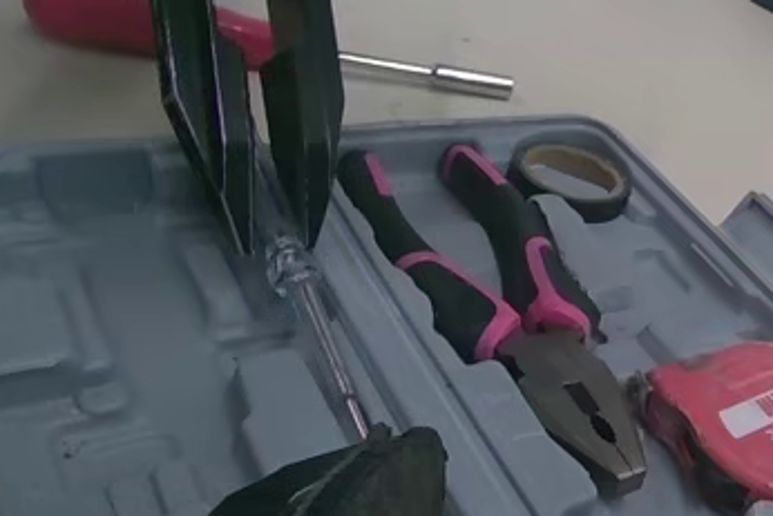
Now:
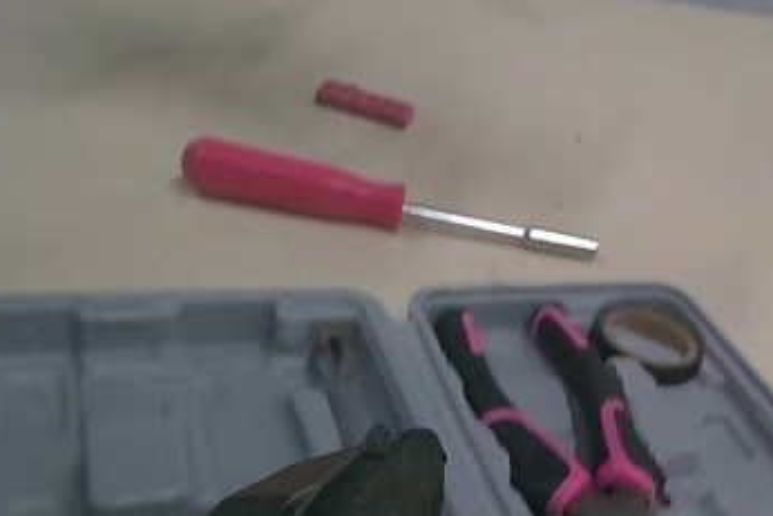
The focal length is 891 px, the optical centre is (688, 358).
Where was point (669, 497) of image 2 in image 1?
[604, 332]
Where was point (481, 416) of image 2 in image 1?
[396, 262]
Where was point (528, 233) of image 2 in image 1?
[435, 72]
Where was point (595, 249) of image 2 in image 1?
[510, 86]
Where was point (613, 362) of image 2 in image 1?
[535, 200]
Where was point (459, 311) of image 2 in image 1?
[361, 153]
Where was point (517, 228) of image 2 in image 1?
[422, 68]
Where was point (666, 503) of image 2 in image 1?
[603, 339]
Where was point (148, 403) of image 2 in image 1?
[14, 267]
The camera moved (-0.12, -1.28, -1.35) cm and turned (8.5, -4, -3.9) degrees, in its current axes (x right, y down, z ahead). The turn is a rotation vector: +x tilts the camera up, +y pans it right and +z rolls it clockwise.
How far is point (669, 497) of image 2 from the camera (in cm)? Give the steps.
Match in image 1: (604, 332)
Lens distortion: small
With the camera's turn undone = (604, 332) rotated by (-8.5, 4, 3.9) degrees = (664, 461)
Parallax in y = 461 - 497 = -36 px
Pixels from centre = 461 - 358 = 103 px
Depth = (focal length * move down - pixels from centre * move ahead) / parallax = (891 * (-1.28) - 103 * (-1.35)) / (-36) = (-1140.48 - (-139.05)) / (-36) = -1001.43 / (-36) = 27.8 cm
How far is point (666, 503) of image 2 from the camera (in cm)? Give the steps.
Match in image 1: (603, 339)
Lens distortion: small
With the camera's turn undone = (603, 339) rotated by (-8.5, 4, 3.9) degrees = (662, 468)
Parallax in y = 468 - 503 = -35 px
Pixels from centre = 468 - 358 = 110 px
Depth = (focal length * move down - pixels from centre * move ahead) / parallax = (891 * (-1.28) - 110 * (-1.35)) / (-35) = (-1140.48 - (-148.5)) / (-35) = -991.98 / (-35) = 28.3 cm
